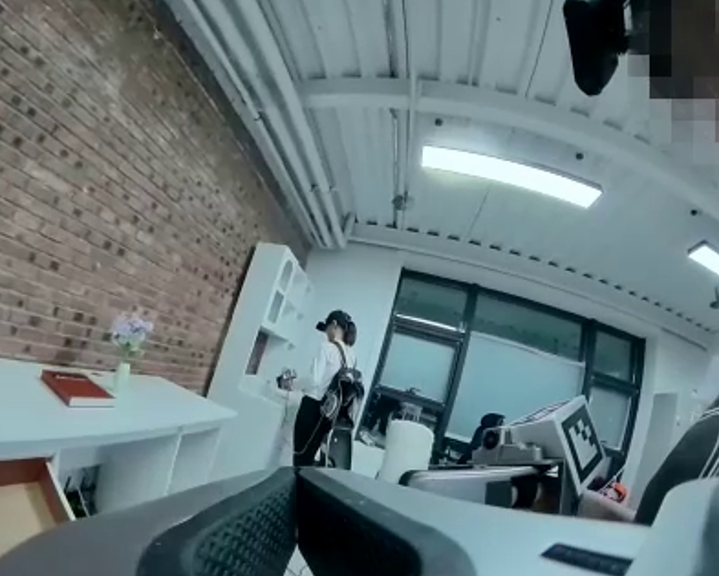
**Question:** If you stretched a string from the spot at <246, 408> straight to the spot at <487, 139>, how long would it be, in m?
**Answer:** 2.884

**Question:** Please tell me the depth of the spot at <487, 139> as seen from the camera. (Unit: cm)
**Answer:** 216.5

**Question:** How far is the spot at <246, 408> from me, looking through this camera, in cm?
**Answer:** 185.0

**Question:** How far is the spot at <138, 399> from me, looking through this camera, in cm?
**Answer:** 86.5

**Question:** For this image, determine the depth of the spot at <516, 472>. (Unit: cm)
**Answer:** 16.4

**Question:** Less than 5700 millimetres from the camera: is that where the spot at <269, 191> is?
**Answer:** Yes

